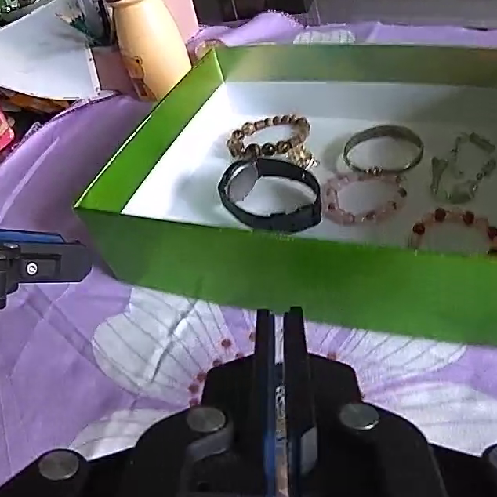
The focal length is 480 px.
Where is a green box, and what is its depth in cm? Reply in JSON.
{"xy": [447, 296], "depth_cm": 21.2}
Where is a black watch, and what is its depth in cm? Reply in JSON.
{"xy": [242, 175], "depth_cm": 34.2}
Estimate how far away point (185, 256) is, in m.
0.26
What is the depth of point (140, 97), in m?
0.52
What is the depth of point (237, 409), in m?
0.09
